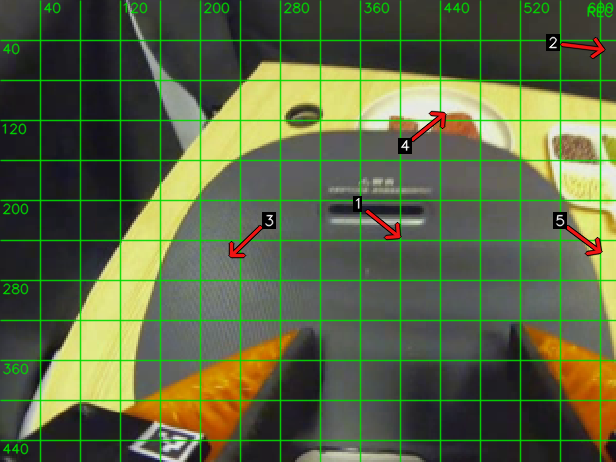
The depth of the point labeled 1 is 7.6 inches.
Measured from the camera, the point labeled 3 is 8.0 inches away.
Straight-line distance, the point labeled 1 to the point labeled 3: 3.3 inches.
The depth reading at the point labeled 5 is 14.0 inches.
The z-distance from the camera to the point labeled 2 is 17.2 inches.
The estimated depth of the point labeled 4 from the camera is 20.5 inches.
